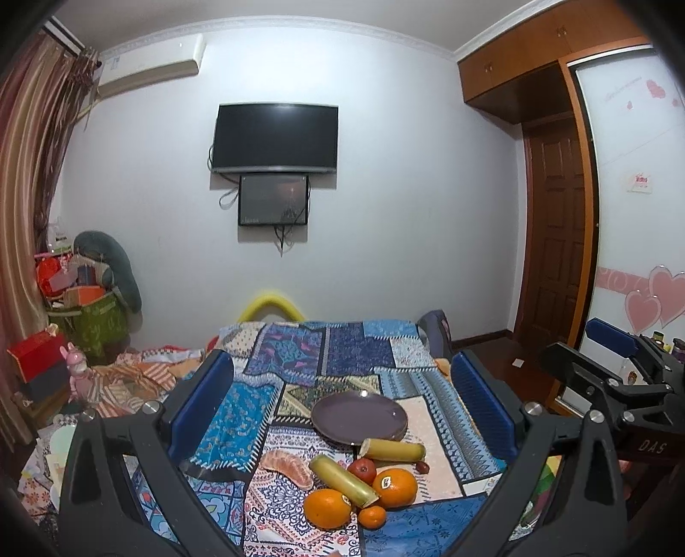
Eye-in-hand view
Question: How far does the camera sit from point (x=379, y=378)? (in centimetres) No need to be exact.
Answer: 65 centimetres

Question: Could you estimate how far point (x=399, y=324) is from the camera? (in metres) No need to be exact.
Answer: 0.89 metres

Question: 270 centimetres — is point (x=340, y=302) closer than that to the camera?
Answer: yes

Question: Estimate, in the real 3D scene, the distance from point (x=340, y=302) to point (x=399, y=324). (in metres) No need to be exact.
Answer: 0.80 metres

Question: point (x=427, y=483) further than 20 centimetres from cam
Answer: yes

